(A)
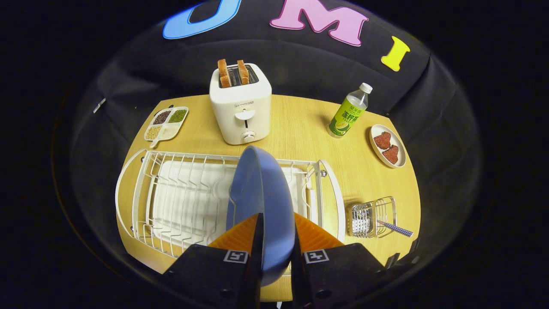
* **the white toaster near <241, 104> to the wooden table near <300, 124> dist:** 23.0 cm
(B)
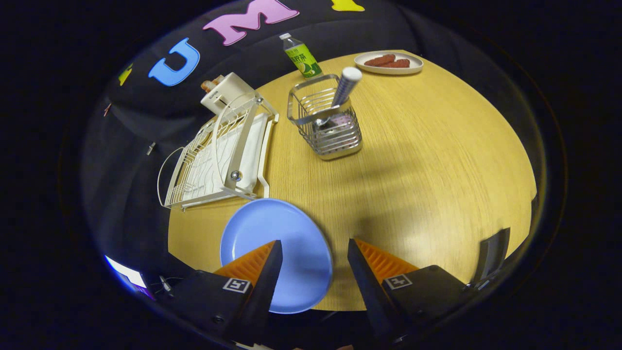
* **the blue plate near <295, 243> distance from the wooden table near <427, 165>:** 20.3 cm
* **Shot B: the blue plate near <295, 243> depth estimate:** 18.9 cm
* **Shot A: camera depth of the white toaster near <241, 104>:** 23.1 cm
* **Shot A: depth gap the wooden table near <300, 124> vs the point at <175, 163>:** 13.0 cm
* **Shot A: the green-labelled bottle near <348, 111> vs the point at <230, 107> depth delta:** 8.1 cm
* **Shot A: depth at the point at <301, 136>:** 39.3 cm
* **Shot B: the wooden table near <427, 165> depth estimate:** 16.2 cm
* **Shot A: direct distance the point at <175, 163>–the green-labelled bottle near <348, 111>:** 46.6 cm
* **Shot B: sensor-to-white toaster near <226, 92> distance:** 34.4 cm
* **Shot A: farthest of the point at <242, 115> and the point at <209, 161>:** the point at <209, 161>
